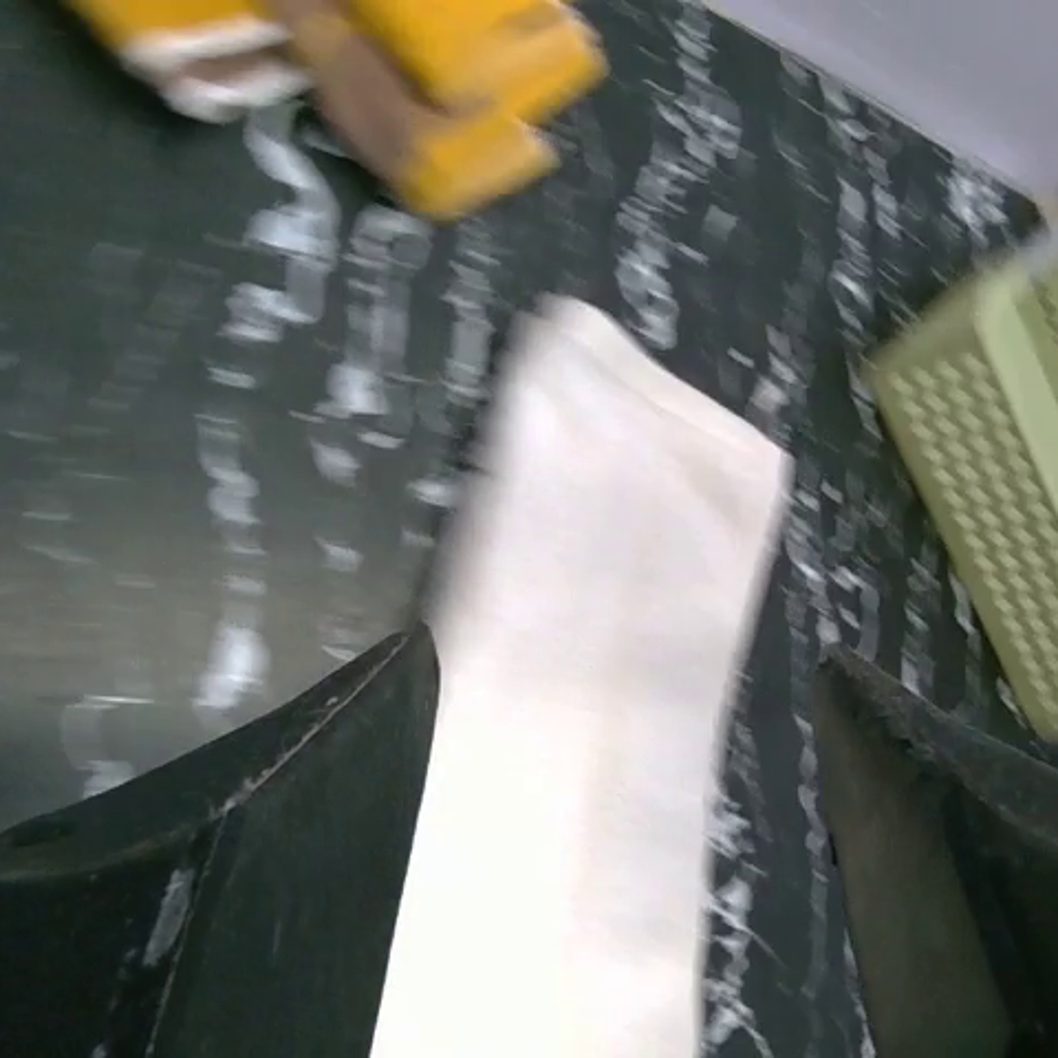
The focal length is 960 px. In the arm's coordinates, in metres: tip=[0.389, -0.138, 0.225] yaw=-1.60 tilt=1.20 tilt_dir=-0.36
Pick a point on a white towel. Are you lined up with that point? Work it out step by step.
White towel: pixel (611, 541)
Where the gripper would land if it went straight down: (209, 698)
Gap right in the image ≈ 0.148 m
Gap up in the image ≈ 0.068 m
Image right, in the arm's axes = (cos(yaw), sin(yaw)) = (cos(-1.60), sin(-1.60)) = (-0.029, -1.000)
Image up, in the arm's axes = (-sin(yaw), cos(yaw)) = (1.000, -0.029)
Move = gap right × image right + gap up × image up = 0.148 × (-0.029, -1.000) + 0.068 × (1.000, -0.029) = (0.064, -0.150) m
Goal = tip + move = (0.389, -0.138) + (0.064, -0.150) = (0.453, -0.288) m
Distance to move = √(0.064² + (-0.150)²) = 0.163 m
Lined up (within 0.02 m)? 0.163 ≥ 0.02, so no
